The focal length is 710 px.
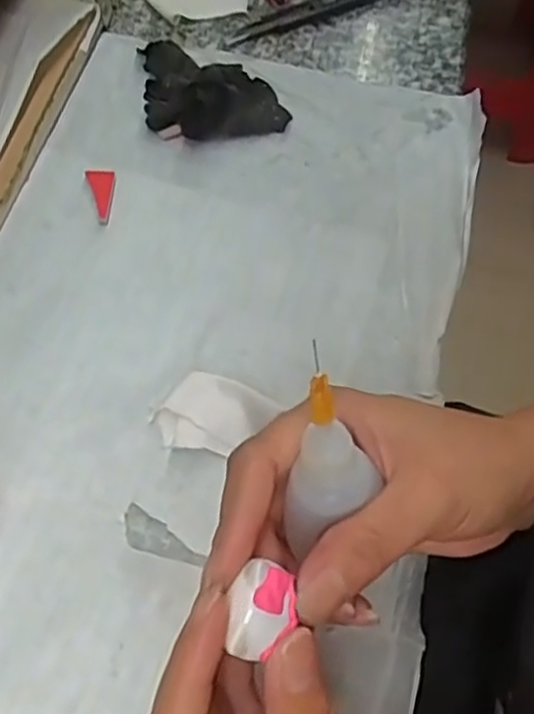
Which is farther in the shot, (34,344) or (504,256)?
(504,256)

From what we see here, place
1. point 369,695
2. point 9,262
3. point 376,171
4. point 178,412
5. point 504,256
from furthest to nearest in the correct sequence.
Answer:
1. point 504,256
2. point 376,171
3. point 9,262
4. point 178,412
5. point 369,695

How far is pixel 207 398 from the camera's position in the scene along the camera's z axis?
12.56 inches

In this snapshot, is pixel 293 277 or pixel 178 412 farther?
pixel 293 277

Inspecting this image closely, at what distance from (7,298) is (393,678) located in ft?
0.801

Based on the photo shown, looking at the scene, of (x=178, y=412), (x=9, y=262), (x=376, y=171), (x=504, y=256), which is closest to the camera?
(x=178, y=412)

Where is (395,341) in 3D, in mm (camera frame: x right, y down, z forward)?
(62, -8, 346)

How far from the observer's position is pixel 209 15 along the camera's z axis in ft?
1.457

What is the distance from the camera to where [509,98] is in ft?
4.294

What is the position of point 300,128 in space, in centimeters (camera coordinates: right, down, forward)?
(2.0, -13.4, 40.8)

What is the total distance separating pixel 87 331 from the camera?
33.8cm

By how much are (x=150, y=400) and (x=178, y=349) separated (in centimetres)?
2.9

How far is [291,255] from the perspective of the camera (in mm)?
370

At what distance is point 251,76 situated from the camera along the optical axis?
1.368 feet

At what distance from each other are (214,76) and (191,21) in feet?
0.300

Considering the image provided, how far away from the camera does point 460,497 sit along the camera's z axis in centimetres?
21.7

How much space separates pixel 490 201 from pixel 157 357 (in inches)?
45.45

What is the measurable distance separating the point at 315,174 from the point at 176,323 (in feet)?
0.402

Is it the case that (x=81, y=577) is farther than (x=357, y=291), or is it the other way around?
(x=357, y=291)

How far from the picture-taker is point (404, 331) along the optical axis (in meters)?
0.348

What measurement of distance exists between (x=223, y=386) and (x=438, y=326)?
0.108 meters

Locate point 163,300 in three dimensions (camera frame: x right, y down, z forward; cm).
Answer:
(-5.2, -2.8, 35.0)

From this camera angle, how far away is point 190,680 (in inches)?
7.01
